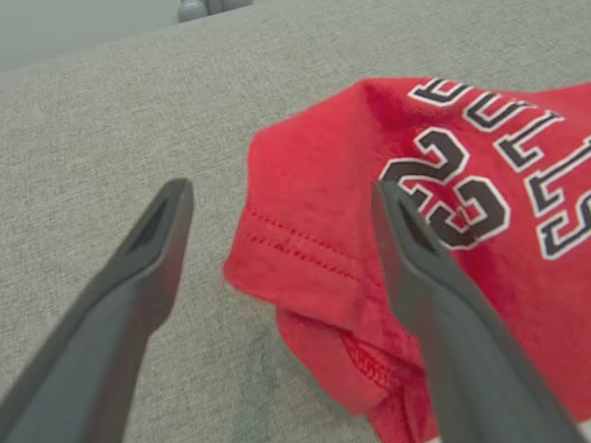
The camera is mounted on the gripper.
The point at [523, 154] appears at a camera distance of 0.12 meters.
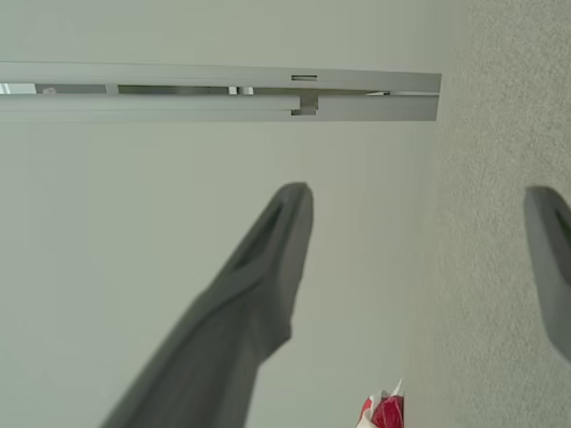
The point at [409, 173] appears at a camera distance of 0.82 meters.
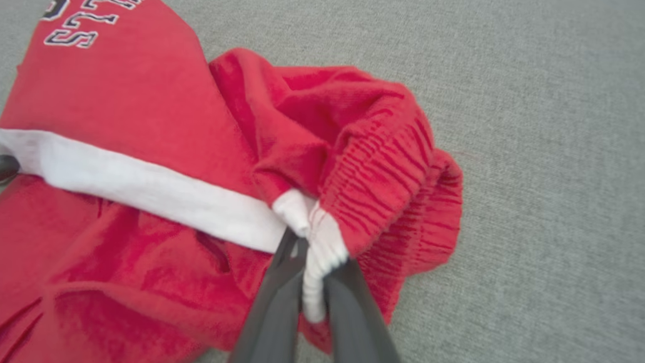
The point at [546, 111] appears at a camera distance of 0.16 meters.
